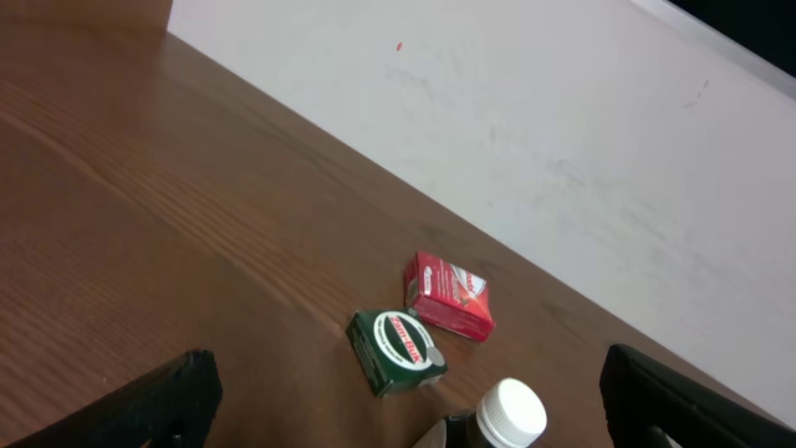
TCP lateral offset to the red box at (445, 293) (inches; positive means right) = 1.6
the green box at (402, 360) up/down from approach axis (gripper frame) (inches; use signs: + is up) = -6.0
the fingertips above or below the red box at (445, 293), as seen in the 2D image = below
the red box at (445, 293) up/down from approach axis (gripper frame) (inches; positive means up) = -6.1
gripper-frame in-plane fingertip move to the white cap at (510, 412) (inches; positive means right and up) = (2.1, -3.7)
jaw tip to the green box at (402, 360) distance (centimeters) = 21.7
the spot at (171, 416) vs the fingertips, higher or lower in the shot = lower
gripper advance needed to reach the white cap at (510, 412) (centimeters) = 6.2
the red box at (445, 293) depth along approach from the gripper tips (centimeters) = 24.5
